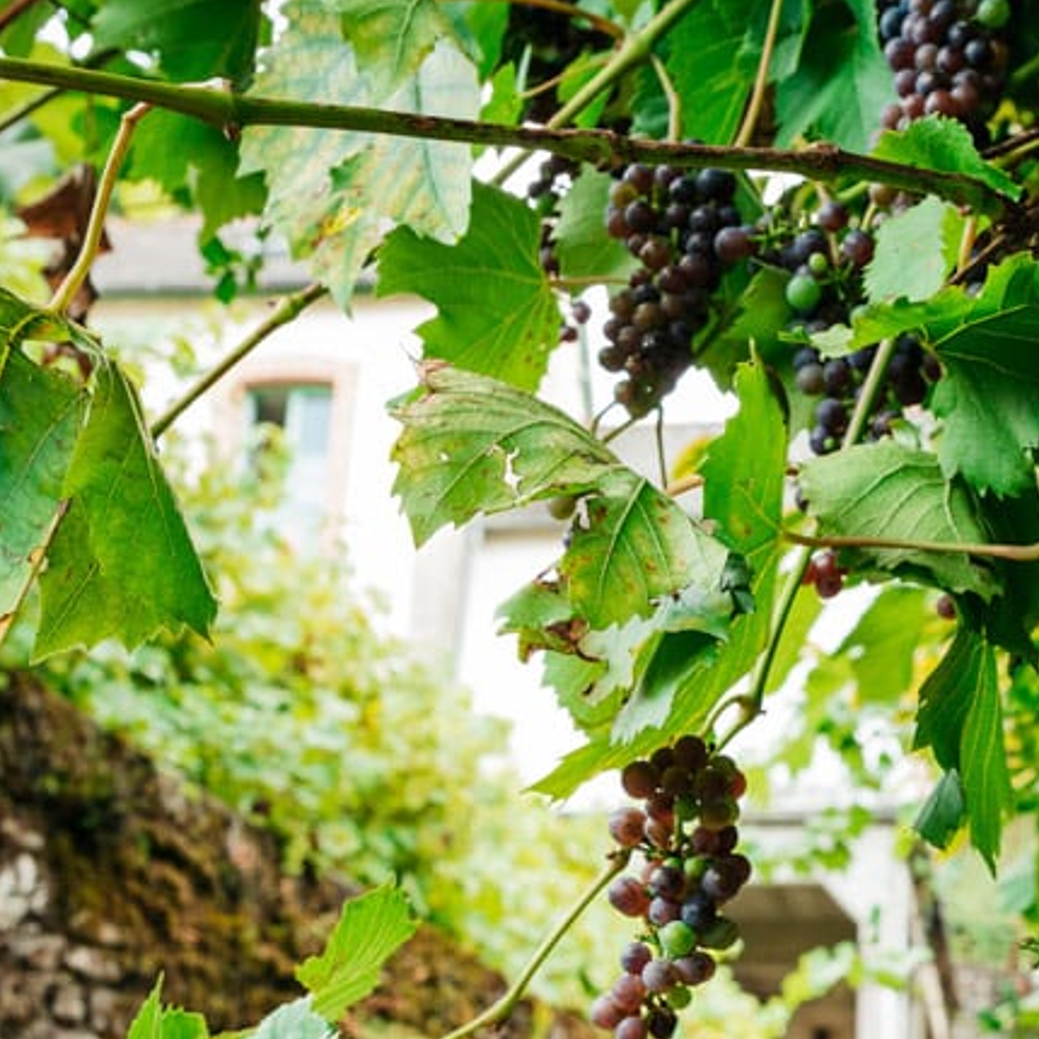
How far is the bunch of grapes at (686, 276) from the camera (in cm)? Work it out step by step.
Edge pixels: (659, 166), (646, 416)
Actual size ~ 11.8 cm
Size in the image = sqrt((659 - 646)**2 + (416 - 166)**2) = 250 px
Focal length ~ 1700 px
Depth = focal length * actual size / size in the image = 1700 * 11.8 / 250 = 80.2 cm
